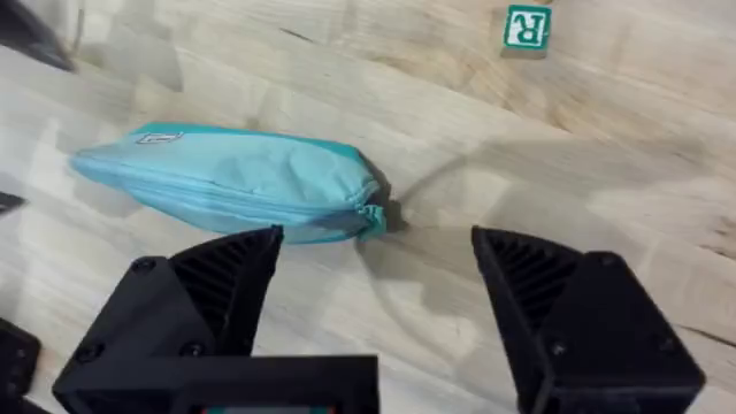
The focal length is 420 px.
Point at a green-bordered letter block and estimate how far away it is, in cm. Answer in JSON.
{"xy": [528, 27], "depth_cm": 29.4}
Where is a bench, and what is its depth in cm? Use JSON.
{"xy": [644, 173], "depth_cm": 31.4}
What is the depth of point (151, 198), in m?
0.30
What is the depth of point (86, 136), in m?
0.41
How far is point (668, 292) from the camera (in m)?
0.32
